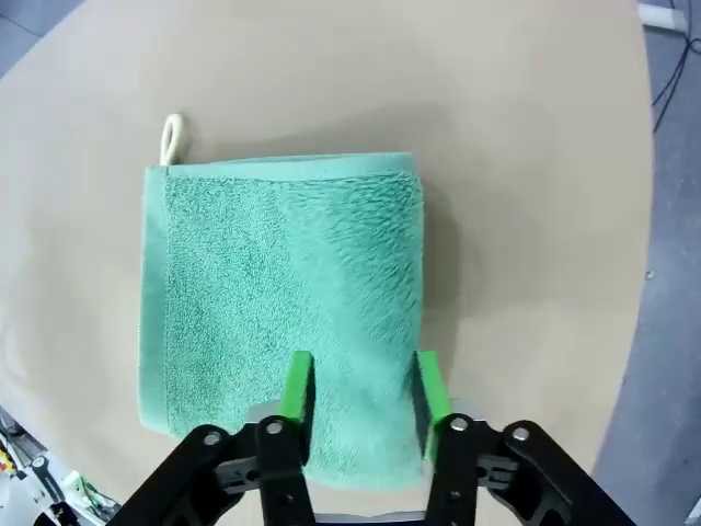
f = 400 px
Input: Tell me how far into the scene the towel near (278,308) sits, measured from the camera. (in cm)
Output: 18.8 centimeters
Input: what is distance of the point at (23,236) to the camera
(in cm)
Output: 34.2 centimeters
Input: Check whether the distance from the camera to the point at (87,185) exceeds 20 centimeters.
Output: Yep
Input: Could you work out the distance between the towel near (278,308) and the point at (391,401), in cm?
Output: 6.9 centimeters
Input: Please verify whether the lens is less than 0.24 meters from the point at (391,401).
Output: Yep
